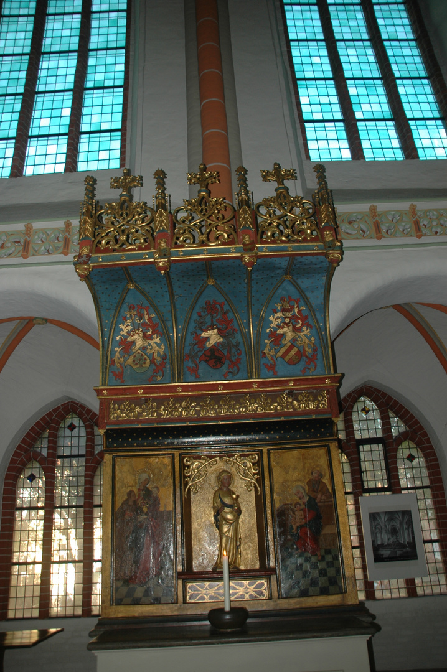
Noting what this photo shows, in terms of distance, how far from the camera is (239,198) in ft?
18.7

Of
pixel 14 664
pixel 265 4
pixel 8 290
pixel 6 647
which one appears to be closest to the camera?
pixel 6 647

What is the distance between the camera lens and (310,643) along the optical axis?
4.52 meters

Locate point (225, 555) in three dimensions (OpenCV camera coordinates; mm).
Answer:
(18, 1770, 4480)

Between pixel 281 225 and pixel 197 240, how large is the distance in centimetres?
126

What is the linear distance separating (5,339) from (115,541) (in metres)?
4.26

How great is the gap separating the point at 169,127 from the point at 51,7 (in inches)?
182

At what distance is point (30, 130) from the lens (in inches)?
351

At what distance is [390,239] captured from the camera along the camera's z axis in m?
6.75

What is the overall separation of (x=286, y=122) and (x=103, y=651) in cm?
707

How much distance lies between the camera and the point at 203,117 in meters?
7.54

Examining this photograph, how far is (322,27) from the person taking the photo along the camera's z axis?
10062 mm

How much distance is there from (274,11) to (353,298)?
641 centimetres

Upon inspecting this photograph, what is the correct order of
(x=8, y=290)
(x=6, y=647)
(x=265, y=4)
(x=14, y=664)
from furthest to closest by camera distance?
(x=265, y=4)
(x=14, y=664)
(x=8, y=290)
(x=6, y=647)

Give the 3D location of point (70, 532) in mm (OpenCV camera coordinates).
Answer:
(-2529, 3247, 9180)

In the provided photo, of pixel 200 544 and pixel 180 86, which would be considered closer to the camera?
pixel 200 544

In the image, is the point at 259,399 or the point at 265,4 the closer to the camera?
the point at 259,399

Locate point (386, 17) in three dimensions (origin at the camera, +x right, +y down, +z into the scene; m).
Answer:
(3.01, -5.87, 10.25)

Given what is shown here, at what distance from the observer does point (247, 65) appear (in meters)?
8.90

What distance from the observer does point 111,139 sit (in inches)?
344

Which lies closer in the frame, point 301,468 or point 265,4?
point 301,468

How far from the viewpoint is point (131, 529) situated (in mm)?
5598

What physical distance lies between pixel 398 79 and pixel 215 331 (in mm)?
6091
